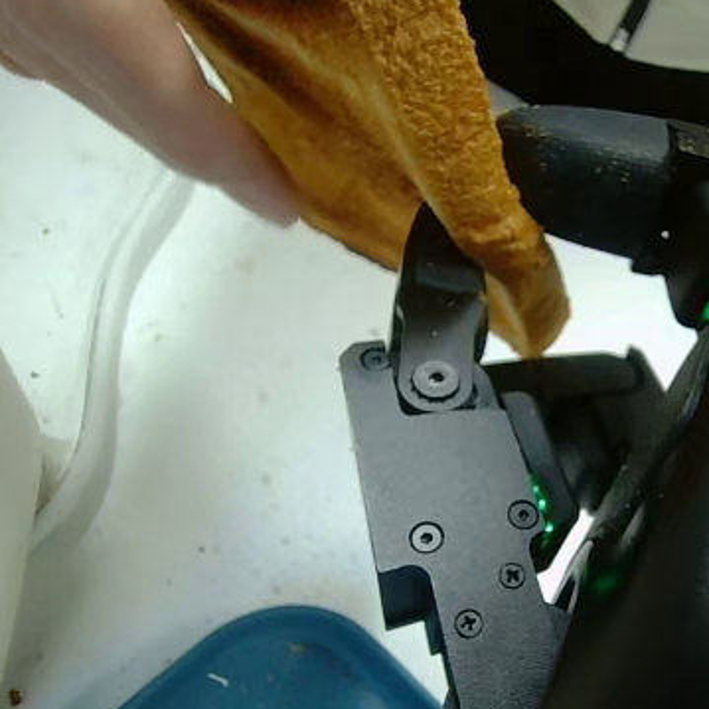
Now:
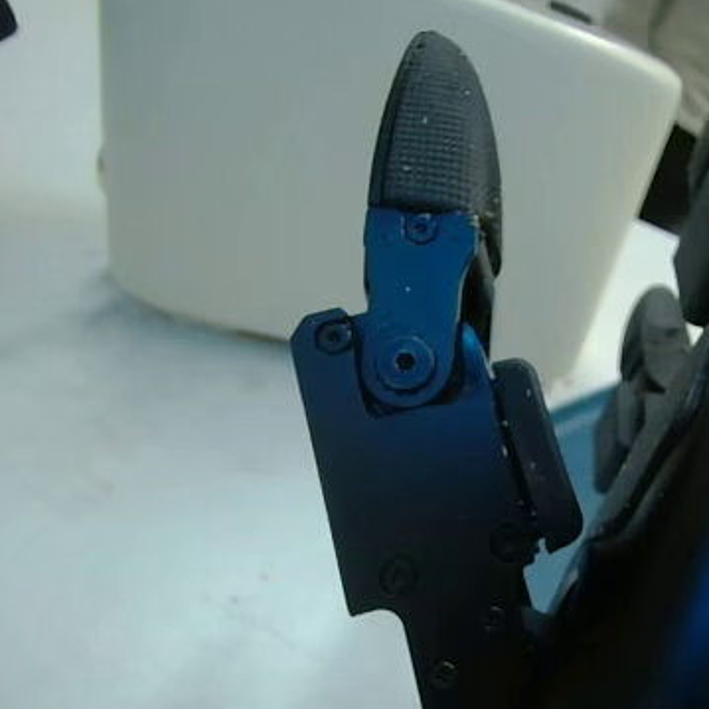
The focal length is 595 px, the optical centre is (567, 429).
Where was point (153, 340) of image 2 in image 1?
out of view
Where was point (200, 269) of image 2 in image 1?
out of view
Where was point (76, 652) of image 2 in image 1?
out of view
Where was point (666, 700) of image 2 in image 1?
on the gripper
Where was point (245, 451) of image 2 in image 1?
out of view
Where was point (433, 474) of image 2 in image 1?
moved
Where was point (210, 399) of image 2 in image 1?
out of view
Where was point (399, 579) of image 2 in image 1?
on the gripper
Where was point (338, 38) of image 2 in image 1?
out of view
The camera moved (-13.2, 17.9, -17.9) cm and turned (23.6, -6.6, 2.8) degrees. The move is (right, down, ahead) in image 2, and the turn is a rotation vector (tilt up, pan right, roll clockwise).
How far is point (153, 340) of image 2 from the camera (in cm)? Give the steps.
Match in image 1: out of view, so can't triangulate
Depth by eye ≈ 26.6 cm
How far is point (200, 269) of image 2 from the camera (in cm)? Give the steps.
Match in image 1: out of view, so can't triangulate
Depth by eye ≈ 25.5 cm
